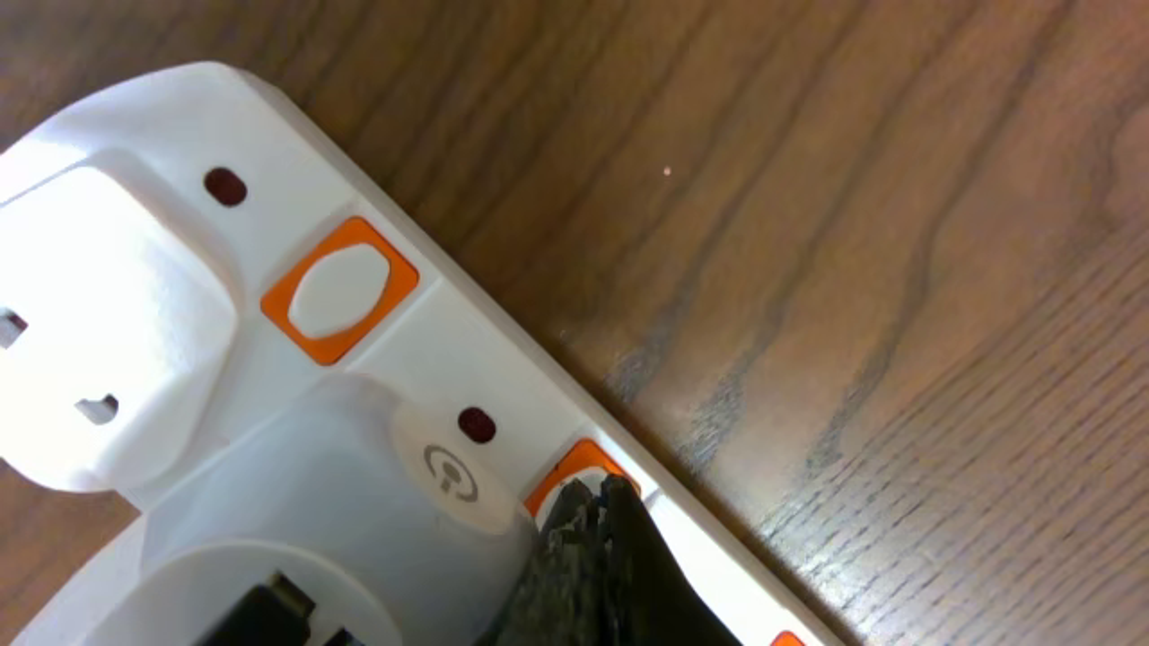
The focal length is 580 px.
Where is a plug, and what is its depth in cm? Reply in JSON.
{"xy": [117, 304], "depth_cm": 8.8}
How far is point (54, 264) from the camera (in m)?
0.087
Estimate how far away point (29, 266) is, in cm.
8.8
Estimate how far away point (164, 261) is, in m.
0.087
